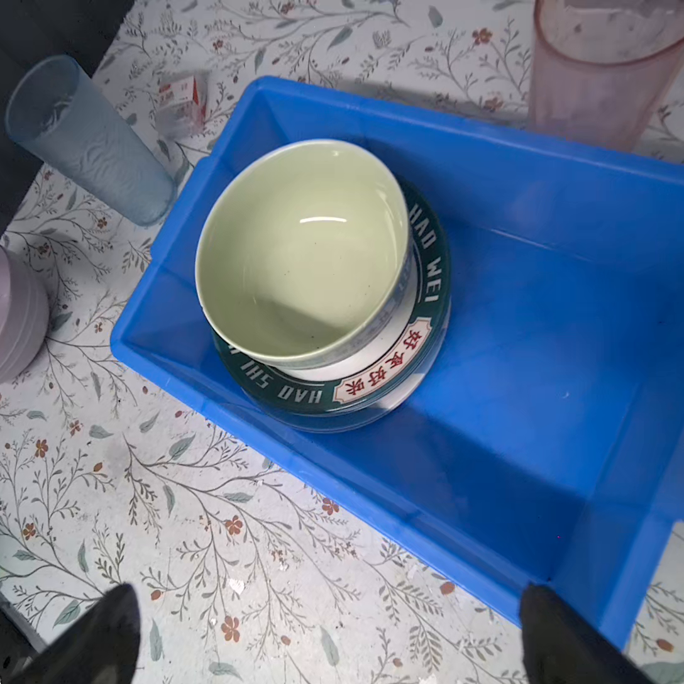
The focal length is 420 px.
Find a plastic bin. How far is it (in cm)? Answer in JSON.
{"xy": [469, 497], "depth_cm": 30.5}
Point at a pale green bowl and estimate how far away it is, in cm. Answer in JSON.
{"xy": [306, 255], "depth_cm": 35.3}
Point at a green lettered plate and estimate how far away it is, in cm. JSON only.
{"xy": [430, 261], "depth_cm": 31.6}
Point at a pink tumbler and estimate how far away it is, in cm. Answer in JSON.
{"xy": [606, 71], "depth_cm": 21.2}
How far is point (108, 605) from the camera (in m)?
0.085
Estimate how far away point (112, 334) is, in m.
0.325
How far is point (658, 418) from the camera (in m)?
0.234
